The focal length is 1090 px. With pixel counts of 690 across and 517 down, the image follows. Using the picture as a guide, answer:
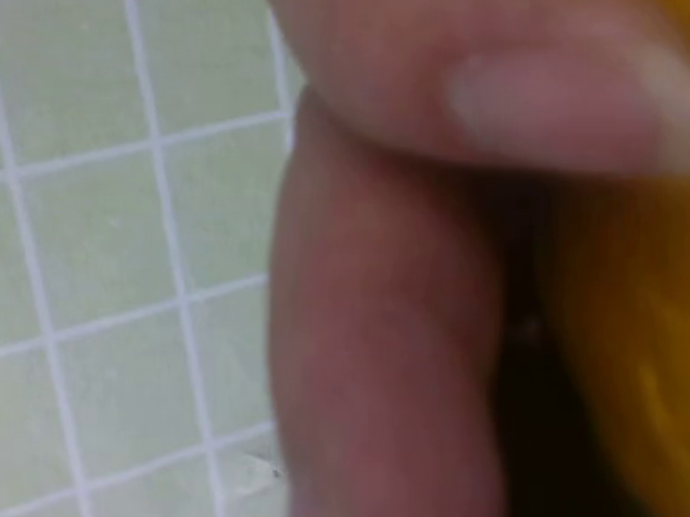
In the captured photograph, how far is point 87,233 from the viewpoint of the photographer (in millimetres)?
347

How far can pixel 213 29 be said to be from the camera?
1.177ft

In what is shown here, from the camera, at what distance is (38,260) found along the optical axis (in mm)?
340

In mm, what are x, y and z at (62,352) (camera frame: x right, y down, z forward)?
(-91, 30, 349)

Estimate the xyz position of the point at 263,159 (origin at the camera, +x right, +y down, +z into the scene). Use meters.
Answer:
(-0.028, -0.034, 0.375)

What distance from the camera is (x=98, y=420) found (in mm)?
356

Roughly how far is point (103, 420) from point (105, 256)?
2.13 inches

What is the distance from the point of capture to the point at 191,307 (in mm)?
368

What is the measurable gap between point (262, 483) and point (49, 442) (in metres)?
0.078

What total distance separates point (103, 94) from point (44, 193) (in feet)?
0.120

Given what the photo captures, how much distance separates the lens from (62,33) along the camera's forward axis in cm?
33.4

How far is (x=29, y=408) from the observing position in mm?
345

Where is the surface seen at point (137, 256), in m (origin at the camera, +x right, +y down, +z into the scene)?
(-0.068, -0.001, 0.357)

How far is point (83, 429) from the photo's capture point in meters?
0.354

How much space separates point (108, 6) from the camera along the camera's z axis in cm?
34.0

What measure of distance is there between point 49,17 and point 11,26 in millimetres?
12
